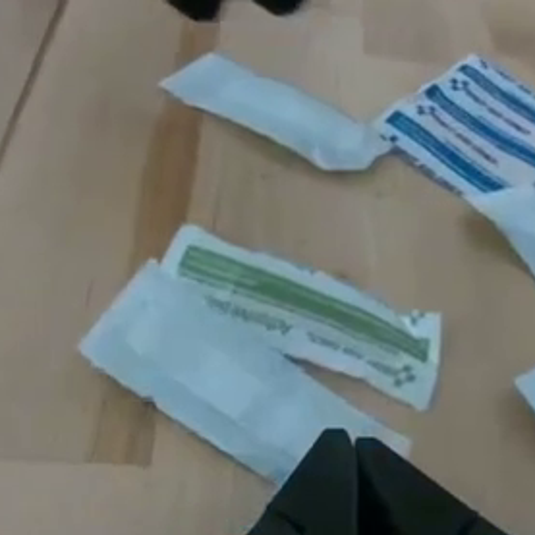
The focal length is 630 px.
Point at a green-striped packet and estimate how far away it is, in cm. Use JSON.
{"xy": [317, 317], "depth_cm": 12.9}
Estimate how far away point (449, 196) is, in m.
0.15
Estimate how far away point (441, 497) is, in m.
0.08
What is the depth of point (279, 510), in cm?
7.6
